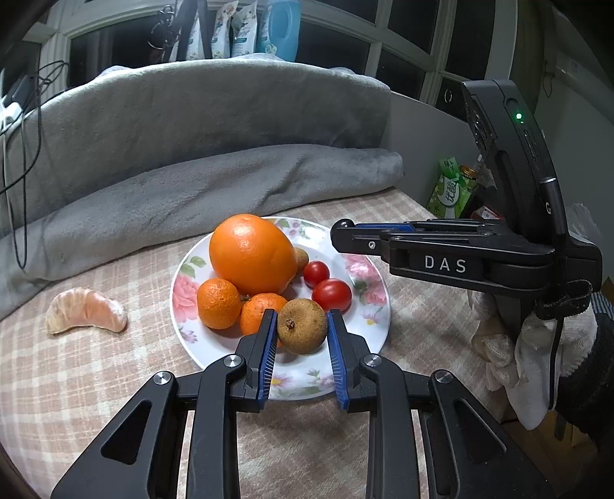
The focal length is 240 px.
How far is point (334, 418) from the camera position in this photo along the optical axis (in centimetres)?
14.0

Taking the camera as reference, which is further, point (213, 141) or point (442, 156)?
point (442, 156)

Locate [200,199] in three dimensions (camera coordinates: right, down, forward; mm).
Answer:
(-119, -65, 254)

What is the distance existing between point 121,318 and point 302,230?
200mm

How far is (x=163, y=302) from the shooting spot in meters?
0.191

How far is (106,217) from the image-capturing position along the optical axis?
0.612 feet

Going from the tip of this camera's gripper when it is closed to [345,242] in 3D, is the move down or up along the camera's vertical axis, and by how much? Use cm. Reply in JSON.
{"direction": "up", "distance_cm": 4.4}

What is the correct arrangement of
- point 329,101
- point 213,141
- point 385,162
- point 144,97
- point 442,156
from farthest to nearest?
point 442,156 → point 385,162 → point 329,101 → point 213,141 → point 144,97

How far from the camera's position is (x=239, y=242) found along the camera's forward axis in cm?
16.8

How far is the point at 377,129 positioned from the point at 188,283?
40.1 cm

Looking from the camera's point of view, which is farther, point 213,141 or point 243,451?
point 213,141

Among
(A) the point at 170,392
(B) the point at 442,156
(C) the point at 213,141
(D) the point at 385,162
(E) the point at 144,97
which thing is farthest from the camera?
(B) the point at 442,156

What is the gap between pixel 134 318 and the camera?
0.171 m

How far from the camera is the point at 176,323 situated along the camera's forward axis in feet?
0.473

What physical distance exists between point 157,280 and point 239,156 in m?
0.176

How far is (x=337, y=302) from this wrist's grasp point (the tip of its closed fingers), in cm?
6.4

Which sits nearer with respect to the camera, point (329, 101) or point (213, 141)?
point (213, 141)

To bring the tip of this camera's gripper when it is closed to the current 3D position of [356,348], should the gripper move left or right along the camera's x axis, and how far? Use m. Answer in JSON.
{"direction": "right", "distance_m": 0.023}

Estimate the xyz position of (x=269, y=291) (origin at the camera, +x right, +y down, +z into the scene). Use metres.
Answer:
(-0.025, 0.028, 0.177)

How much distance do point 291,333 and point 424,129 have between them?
57.5 centimetres

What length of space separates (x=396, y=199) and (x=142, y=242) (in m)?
0.402

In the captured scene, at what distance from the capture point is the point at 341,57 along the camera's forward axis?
0.941 meters

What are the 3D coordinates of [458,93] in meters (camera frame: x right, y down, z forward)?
(1.208, -1.254, 1.204)

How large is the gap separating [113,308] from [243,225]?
142 mm

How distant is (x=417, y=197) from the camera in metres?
0.639

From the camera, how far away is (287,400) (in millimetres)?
121

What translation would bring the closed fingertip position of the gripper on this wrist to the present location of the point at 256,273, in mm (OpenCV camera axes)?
(-33, -21, 37)
